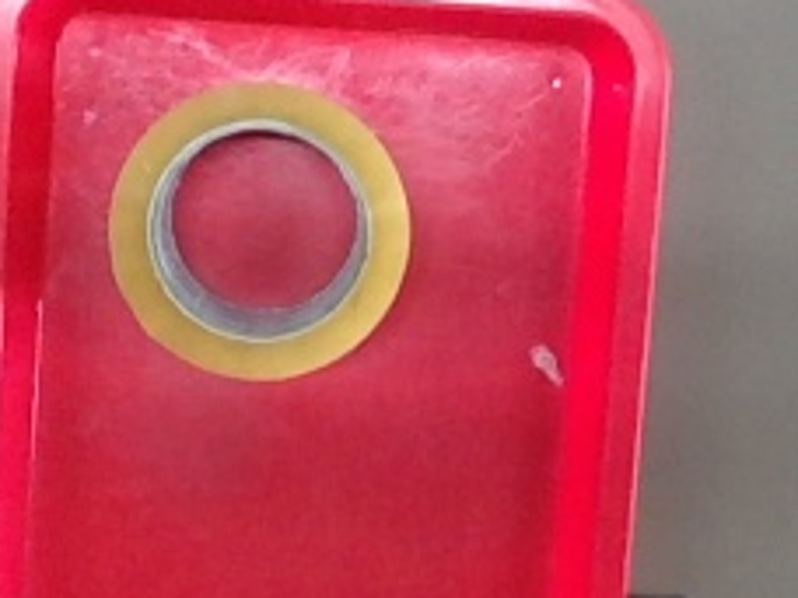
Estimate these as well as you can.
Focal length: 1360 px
**Question:** Planning a pinch grasp on the tape near 250,340: how wide is it? Give it in cm.
**Answer:** 11.2 cm, roughly.

**Question:** The tape near 250,340 to the red tray near 327,585, how far? Give it in cm.
**Answer:** It comes to 12.7 cm.

